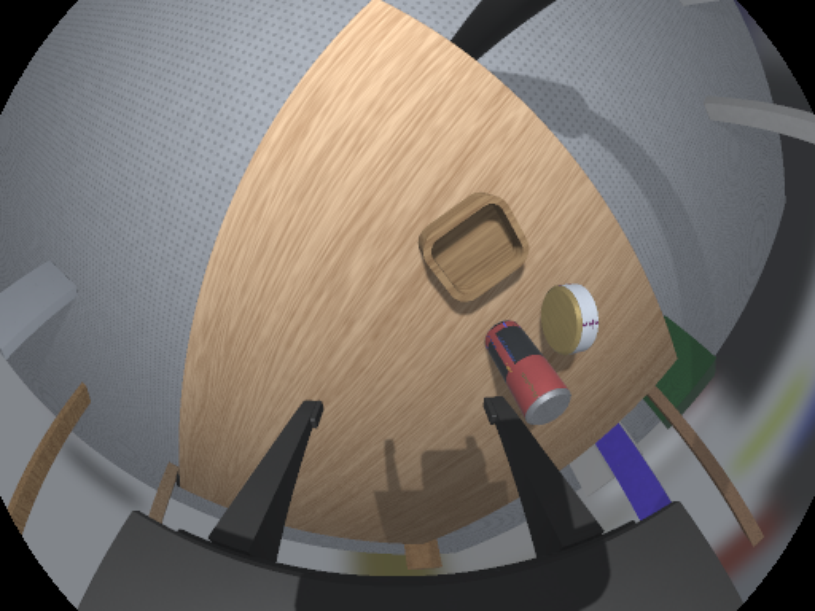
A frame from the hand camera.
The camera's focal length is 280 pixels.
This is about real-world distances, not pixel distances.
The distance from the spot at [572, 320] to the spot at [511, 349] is 0.076 meters.
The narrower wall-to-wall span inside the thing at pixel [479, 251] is 0.070 meters.
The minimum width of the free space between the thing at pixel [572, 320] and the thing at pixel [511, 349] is 0.025 meters.
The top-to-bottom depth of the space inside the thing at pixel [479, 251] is 0.023 meters.
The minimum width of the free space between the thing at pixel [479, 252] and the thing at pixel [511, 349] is 0.067 meters.
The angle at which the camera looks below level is 61°.
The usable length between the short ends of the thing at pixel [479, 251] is 0.082 meters.
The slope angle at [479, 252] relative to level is 0°.
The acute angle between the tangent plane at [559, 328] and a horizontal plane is 90°.
